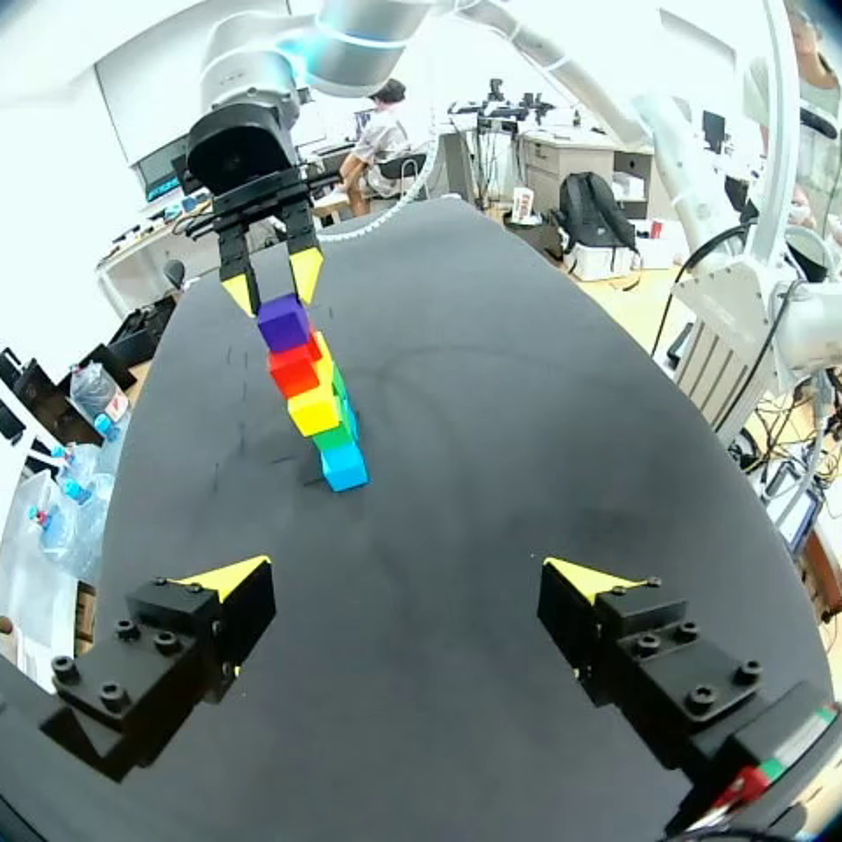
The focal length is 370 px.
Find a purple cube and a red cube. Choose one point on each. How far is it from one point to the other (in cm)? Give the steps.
Purple cube: pixel (285, 323), depth ≈ 24.1 cm
Red cube: pixel (292, 367), depth ≈ 25.6 cm
Difference in the image plane ≈ 2.9 cm
Depth difference = 25.6 − 24.1 = 1.5 cm
Distance = √(difference in the image plane² + depth difference²) = √(2.9² + 1.5²) = 3.3 cm
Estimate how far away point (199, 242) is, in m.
2.590
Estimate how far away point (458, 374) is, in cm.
38.4
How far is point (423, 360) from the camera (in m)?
0.405
